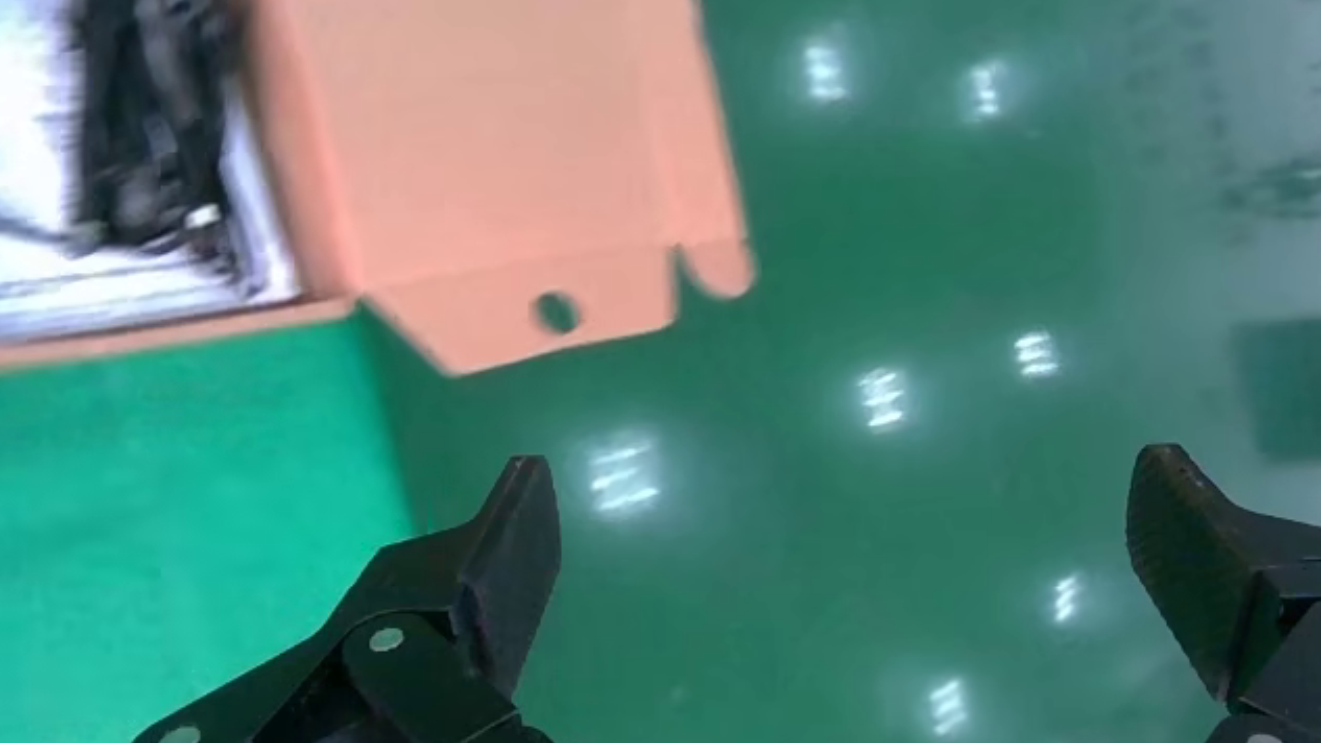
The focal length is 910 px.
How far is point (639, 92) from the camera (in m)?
0.488
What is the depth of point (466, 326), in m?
0.432
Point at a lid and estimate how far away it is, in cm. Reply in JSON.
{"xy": [478, 105], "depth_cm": 42.7}
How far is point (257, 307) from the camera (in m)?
0.404
